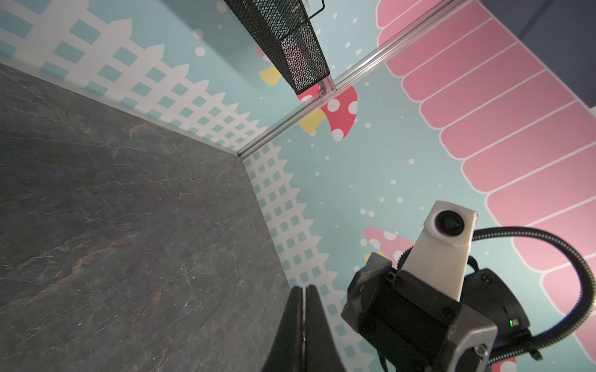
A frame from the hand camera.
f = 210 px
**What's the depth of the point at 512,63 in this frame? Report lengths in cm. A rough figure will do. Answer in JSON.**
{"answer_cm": 60}

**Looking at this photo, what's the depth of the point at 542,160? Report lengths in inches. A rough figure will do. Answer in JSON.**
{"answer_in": 21}

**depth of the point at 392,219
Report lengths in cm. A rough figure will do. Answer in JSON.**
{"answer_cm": 66}

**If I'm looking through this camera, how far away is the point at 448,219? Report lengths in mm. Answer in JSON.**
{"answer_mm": 190}

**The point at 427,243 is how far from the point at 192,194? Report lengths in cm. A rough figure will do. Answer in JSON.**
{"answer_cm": 50}

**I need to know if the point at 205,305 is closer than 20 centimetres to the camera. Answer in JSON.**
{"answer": false}

